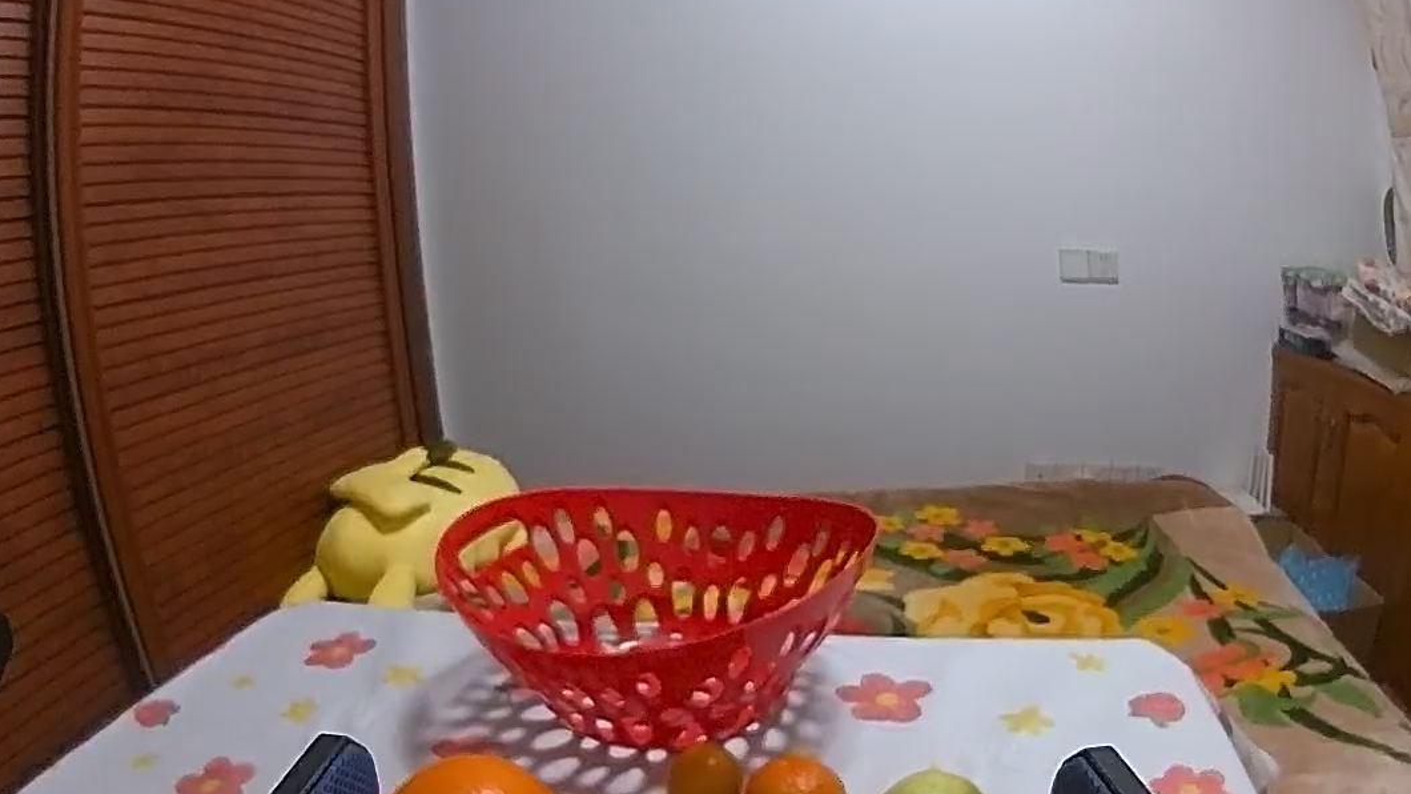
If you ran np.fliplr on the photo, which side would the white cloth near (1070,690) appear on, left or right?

Left

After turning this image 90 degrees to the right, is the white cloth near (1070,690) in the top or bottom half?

Bottom

